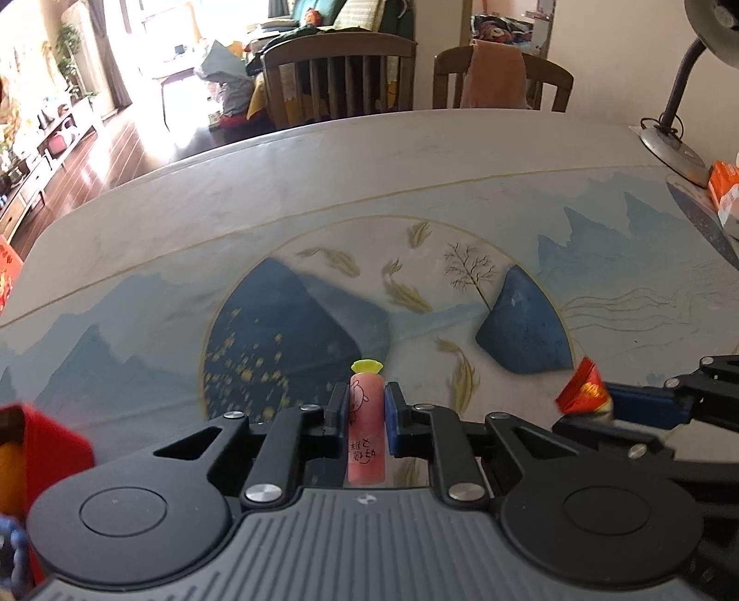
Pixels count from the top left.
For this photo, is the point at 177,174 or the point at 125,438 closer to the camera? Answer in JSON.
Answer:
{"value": "point at 125,438"}
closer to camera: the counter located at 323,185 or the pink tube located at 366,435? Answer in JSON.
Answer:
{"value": "pink tube"}
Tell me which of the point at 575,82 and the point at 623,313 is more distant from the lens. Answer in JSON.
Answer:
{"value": "point at 575,82"}
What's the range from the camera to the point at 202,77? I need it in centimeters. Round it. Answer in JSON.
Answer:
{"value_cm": 163}
